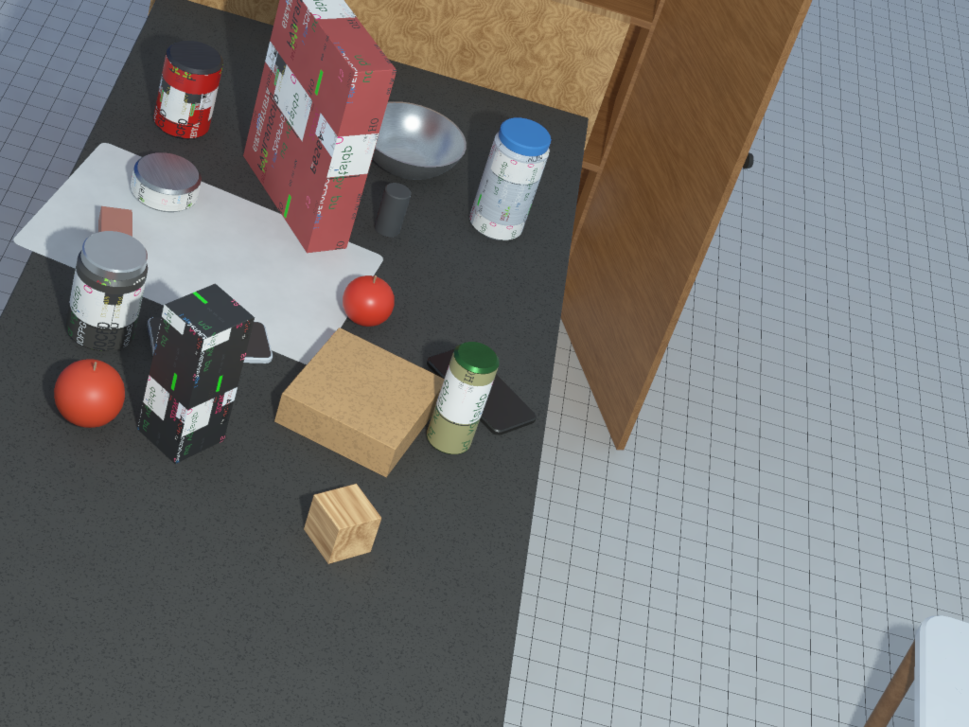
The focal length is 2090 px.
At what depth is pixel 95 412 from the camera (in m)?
2.24

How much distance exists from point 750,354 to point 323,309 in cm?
166.6

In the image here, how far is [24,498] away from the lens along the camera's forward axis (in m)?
2.17

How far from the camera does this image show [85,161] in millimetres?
2638

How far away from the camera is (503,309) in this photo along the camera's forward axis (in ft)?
8.65

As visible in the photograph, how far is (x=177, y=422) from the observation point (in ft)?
7.35

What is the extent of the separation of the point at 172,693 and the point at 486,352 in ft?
1.80

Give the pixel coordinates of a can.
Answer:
(187,89)

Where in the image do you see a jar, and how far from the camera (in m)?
(510, 179), 2.676 m

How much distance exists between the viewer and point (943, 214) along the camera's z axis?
4.63 m

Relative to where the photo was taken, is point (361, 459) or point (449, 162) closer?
point (361, 459)

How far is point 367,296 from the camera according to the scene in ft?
8.20

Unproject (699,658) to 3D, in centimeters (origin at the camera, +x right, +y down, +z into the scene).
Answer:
(34.9, 47.8, 338.3)

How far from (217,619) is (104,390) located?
11.57 inches

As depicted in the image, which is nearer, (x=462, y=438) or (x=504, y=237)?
(x=462, y=438)

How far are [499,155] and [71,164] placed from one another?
1499mm

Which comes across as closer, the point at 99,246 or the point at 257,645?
the point at 257,645

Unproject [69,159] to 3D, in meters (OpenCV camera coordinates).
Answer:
(-0.784, -0.385, 3.943)

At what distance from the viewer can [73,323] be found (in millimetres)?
2362
